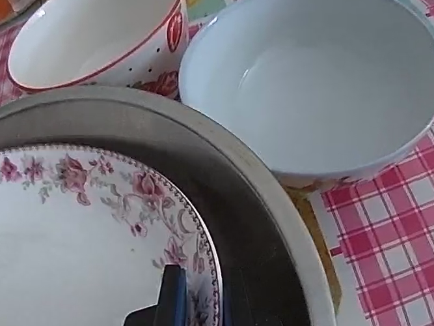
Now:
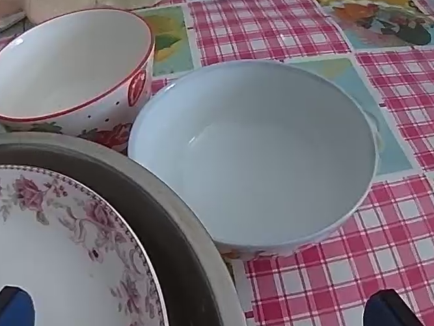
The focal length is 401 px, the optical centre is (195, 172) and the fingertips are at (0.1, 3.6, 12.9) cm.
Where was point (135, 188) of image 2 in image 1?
[188, 134]
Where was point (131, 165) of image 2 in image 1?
[182, 110]
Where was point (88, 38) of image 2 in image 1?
out of view
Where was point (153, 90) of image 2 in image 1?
[191, 34]
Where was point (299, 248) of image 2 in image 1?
[379, 171]
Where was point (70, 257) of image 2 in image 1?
[111, 235]
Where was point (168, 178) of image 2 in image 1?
[223, 120]
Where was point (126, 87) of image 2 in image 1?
[164, 30]
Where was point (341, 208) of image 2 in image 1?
[420, 121]
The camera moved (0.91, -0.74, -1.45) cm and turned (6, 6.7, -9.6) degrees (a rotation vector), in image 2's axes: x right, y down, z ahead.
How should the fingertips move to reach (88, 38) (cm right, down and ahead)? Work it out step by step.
In image 1: out of view, so can't triangulate
Depth by eye: about 26.2 cm
Right of the camera: about -7.4 cm
Down from the camera: about -9.4 cm
From the fingertips = (right, down, depth) - fingertips = (-7.4, -9.4, 26.2) - (0.1, 3.6, 12.9) = (-7.5, -13.0, 13.3) cm
Between the fingers? no
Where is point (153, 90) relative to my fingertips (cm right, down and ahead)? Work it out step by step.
In image 1: (191, 34)
Lens distortion: too large to triangulate
Depth by eye: about 29.2 cm
Right of the camera = (x - centre x) * depth / focal length = (153 - 195) * 29.2 / 401 = -3.1 cm
Down from the camera = (y - centre y) * depth / focal length = (90 - 172) * 29.2 / 401 = -6.0 cm
From the fingertips = (right, down, depth) - fingertips = (-3.1, -6.0, 29.2) - (0.1, 3.6, 12.9) = (-3.2, -9.6, 16.3) cm
Between the fingers? no
